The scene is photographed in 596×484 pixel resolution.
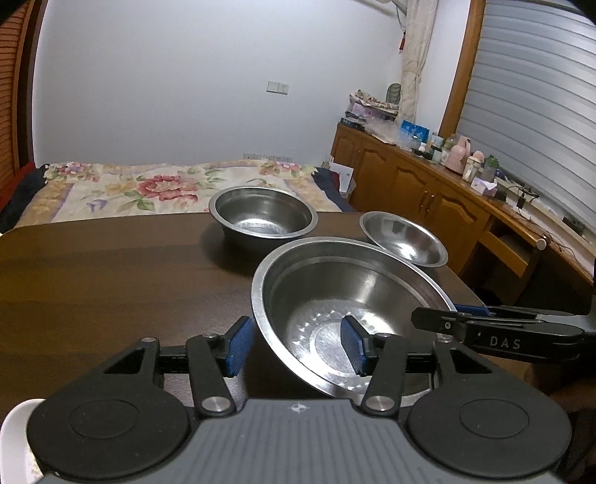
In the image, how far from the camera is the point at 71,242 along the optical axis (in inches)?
9.96

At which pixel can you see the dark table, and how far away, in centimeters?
(112, 283), 22.6 centimeters

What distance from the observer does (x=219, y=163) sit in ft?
4.320

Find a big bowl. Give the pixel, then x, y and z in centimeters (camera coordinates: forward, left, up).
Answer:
[323, 295], at (26.3, -2.1, -3.4)

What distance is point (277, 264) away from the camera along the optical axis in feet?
0.721

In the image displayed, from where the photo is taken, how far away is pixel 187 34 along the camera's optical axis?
1285mm

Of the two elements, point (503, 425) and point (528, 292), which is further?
point (528, 292)

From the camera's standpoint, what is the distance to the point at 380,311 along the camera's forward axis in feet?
0.865

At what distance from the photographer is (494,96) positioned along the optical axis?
1.248 metres

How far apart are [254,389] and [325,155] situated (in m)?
2.326

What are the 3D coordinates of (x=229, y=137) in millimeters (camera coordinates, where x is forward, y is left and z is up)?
(1903, 538, 913)

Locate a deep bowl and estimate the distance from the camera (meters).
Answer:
[263, 218], 0.372 meters

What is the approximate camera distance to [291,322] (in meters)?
0.232

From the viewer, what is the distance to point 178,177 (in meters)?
1.113

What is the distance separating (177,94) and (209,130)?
15.04 inches

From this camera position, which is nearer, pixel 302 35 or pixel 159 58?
pixel 159 58

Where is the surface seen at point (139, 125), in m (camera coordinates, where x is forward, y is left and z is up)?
(1.555, 1.143, 0.946)

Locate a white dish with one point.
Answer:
(17, 439)

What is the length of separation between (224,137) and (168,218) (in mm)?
1810

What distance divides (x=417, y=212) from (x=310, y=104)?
1224 mm

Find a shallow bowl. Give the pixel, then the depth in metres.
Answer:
(404, 238), 0.404 metres

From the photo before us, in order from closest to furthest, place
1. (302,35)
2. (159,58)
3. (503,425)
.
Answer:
(503,425)
(159,58)
(302,35)
